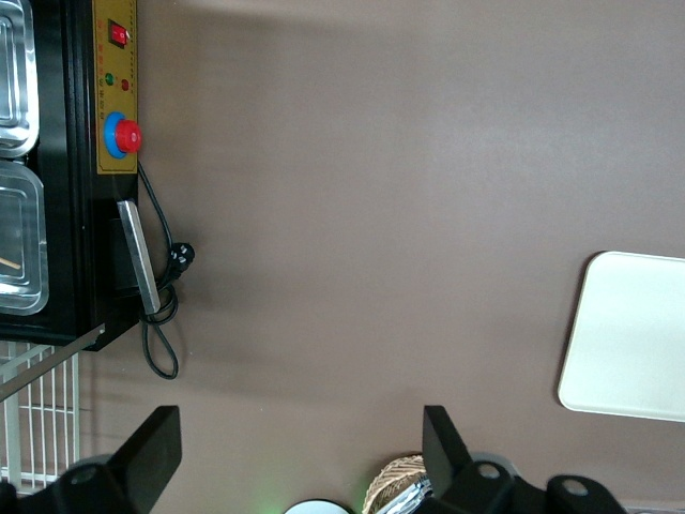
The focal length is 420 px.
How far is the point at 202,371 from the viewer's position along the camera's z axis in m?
0.664

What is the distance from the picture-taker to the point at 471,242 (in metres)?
0.606

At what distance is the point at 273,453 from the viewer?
688mm

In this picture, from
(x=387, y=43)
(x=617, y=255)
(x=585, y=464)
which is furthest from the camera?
(x=585, y=464)

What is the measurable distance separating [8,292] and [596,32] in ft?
2.585

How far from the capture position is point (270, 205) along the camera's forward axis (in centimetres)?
60.4

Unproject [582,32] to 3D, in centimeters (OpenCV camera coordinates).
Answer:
(31.4, -30.5, 54.7)

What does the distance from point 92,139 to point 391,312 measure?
0.448 meters

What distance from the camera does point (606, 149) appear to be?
57.5cm

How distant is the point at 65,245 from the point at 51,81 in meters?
0.173

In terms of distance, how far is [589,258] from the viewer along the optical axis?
0.605 meters

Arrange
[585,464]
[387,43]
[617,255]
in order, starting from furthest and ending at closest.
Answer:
[585,464] → [617,255] → [387,43]

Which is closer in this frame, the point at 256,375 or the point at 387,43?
the point at 387,43

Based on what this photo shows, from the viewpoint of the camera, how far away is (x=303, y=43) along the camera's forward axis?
56.0 cm

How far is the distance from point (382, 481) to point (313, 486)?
0.130 m

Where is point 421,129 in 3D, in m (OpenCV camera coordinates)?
(0.105, -0.186, 0.577)

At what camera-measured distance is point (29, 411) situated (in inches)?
26.66

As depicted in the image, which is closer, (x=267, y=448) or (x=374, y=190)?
(x=374, y=190)

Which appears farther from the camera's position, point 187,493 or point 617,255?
point 187,493

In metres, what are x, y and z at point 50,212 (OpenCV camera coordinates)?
(-0.324, -0.055, 0.453)

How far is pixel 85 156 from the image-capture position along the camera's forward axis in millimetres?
462

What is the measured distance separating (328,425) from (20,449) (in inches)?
19.66

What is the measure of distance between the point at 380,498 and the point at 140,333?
463 mm
